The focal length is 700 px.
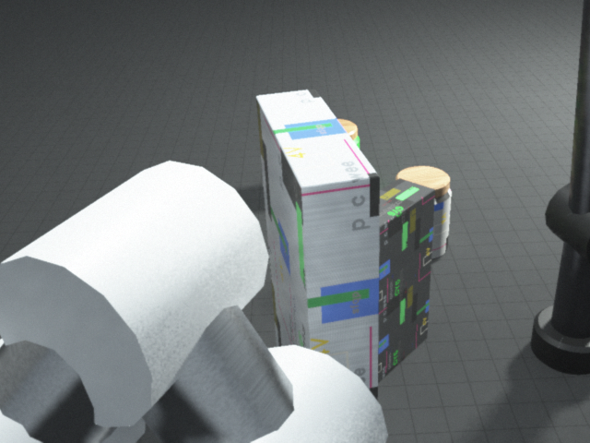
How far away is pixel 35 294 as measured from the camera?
0.312m

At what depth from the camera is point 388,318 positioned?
654 millimetres

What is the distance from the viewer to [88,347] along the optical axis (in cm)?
31.2

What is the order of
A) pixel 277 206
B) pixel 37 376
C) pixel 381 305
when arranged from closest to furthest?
pixel 37 376 < pixel 277 206 < pixel 381 305

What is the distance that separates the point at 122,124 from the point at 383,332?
2.729 ft

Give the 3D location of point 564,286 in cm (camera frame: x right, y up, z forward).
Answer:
(25.3, -6.1, 65.2)

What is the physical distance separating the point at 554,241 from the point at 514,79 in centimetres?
64.0

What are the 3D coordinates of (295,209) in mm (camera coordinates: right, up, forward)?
(0, 8, 472)

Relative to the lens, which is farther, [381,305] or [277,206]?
[381,305]

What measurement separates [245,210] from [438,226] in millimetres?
508

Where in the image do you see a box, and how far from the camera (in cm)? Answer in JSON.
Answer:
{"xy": [321, 232], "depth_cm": 45.5}

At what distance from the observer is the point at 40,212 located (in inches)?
40.38

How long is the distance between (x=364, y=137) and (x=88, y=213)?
35.80 inches

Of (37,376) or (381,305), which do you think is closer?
(37,376)

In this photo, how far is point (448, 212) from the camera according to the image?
2.755ft

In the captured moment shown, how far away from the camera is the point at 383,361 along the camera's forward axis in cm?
67.2

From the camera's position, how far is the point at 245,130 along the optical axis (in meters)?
1.262

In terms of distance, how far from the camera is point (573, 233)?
0.612m
